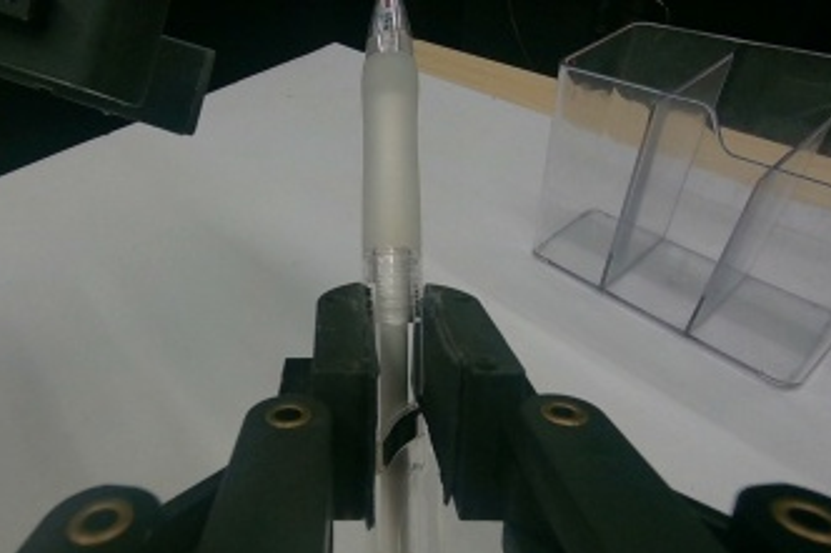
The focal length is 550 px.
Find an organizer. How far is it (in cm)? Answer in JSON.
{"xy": [709, 196], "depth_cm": 19.7}
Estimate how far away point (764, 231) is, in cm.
18.8
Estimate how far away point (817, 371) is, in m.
0.220
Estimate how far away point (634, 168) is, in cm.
21.4
